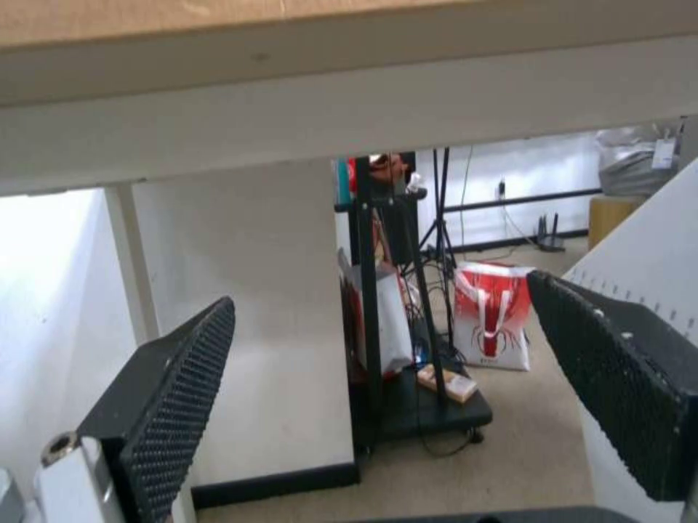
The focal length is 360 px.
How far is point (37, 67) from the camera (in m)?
0.182
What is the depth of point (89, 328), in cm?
84.2
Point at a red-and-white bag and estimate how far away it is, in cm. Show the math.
Pixel: (493, 300)
Opposite edges: (454, 314), (527, 317)
Size in the image = √((527 - 454)² + (317 - 314)²) = 73 px
Actual size ≈ 26.4 cm
Depth = focal length × actual size / size in the image = 360 × 26.4 / 73 = 130.2 cm
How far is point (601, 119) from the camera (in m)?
0.256
